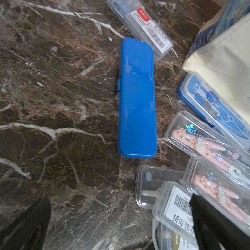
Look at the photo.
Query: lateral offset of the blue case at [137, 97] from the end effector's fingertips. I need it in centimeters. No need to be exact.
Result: right by 2 centimeters
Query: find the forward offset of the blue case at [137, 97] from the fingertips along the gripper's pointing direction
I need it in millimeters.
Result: 119 millimeters
